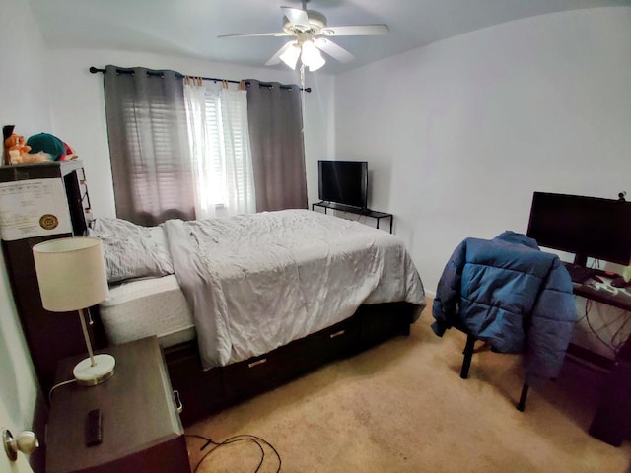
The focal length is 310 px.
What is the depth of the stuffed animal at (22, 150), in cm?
133.1
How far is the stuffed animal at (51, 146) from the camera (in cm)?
166.9
